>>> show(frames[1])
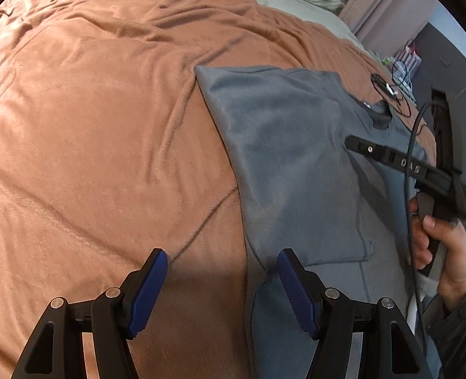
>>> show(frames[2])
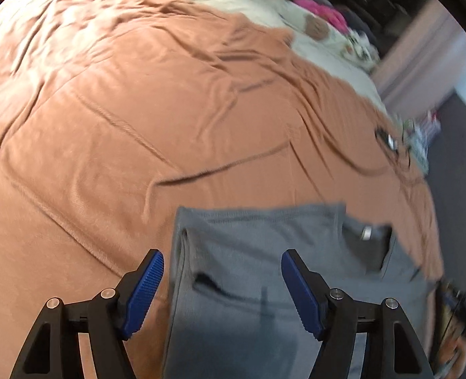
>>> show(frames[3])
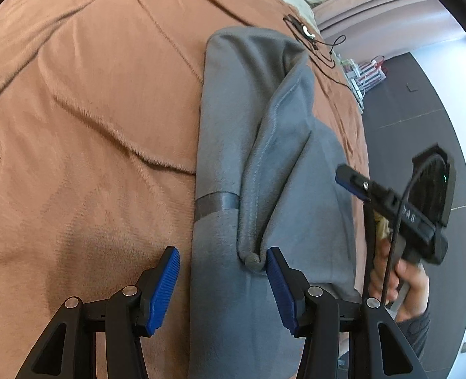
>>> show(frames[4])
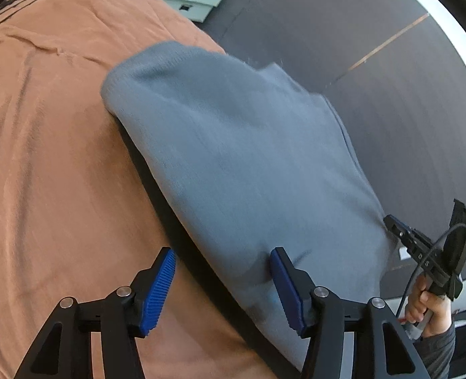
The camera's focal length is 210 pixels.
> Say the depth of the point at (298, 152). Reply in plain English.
The point at (298, 152) sits about 186mm away.
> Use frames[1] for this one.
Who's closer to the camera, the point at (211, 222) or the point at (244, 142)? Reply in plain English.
It looks like the point at (211, 222) is nearer.
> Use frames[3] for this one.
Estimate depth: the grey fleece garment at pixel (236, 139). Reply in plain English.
The depth is 141mm.
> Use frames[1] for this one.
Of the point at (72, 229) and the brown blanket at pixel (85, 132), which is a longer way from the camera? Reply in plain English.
The brown blanket at pixel (85, 132) sits farther back.
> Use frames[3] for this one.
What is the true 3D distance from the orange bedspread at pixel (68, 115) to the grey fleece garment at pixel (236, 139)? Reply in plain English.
They're about 113mm apart.
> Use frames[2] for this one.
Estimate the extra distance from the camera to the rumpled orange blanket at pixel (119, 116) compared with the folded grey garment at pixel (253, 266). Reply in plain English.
40mm.
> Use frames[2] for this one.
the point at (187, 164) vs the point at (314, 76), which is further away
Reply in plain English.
The point at (314, 76) sits farther back.
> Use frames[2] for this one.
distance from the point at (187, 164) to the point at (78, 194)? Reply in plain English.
Roughly 122mm.
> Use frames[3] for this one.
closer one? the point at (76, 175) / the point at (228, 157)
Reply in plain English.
The point at (76, 175) is closer.
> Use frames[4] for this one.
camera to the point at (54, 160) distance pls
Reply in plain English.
I'd estimate 114mm.
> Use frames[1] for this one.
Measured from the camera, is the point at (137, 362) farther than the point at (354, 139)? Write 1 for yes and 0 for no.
0
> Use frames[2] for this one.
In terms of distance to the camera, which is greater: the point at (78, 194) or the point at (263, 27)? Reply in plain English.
The point at (263, 27) is deeper.
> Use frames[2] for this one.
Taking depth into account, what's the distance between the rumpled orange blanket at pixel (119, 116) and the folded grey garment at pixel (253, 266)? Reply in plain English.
Roughly 235mm.
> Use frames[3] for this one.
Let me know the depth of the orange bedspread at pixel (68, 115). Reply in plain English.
Somewhere near 87mm.
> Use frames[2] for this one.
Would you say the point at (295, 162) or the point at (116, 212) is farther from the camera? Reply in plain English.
Looks like the point at (295, 162).
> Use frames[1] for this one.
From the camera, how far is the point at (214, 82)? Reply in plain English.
The depth is 188mm.
